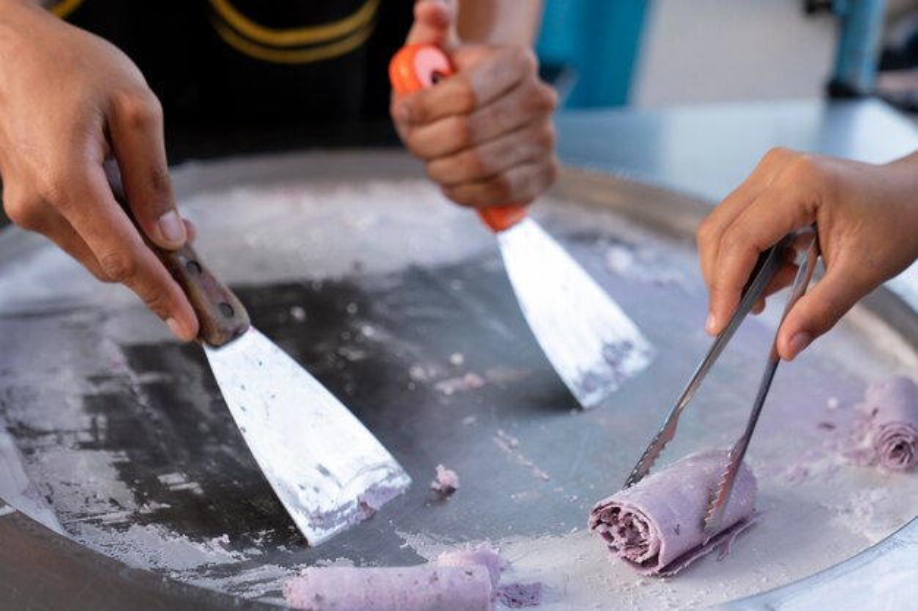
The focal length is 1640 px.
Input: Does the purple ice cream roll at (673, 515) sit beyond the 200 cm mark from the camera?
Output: no
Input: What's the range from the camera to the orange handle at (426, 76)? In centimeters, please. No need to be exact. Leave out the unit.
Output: 88
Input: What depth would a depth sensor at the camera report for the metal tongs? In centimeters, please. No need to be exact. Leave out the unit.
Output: 68
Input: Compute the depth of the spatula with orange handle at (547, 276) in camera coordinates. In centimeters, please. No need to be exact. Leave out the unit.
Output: 84
